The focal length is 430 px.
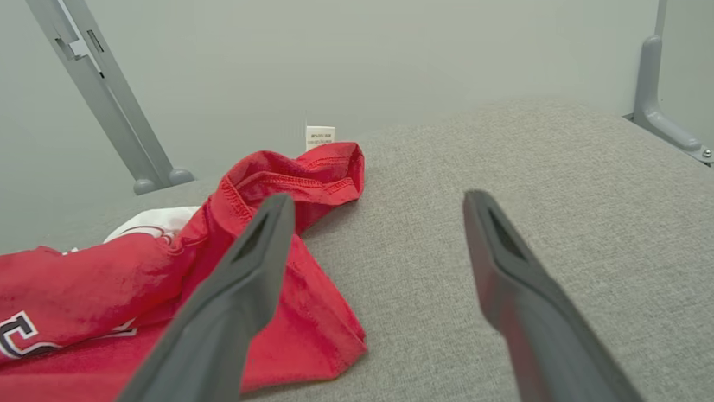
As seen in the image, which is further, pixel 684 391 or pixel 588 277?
pixel 588 277

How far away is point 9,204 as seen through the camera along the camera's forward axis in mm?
779

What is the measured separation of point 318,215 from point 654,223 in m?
0.228

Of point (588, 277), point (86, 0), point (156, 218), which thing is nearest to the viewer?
point (588, 277)

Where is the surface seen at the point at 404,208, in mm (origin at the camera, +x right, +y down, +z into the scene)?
(37, 6, 330)

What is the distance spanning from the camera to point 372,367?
0.229 metres

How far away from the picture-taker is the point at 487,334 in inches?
9.05

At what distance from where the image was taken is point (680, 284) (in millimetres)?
230

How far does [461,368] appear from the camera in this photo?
0.717 ft

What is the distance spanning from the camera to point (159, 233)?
28.1 cm

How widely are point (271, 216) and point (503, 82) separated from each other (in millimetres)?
799

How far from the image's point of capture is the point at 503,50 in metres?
0.766

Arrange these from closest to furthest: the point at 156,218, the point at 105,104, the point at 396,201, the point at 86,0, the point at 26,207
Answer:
the point at 156,218 → the point at 396,201 → the point at 86,0 → the point at 105,104 → the point at 26,207

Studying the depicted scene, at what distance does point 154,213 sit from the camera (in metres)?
0.313

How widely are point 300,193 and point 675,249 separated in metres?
0.236

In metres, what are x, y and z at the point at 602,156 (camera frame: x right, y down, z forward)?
(0.198, -0.035, 0.339)

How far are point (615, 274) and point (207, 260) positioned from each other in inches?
9.32

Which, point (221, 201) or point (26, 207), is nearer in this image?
point (221, 201)

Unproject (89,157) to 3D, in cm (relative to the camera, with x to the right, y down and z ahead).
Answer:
(-47.6, -7.7, 75.7)

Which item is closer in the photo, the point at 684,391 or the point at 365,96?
the point at 684,391

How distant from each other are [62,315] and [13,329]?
0.104 feet

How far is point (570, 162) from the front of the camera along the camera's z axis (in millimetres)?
339

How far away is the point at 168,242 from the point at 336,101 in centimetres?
55.3
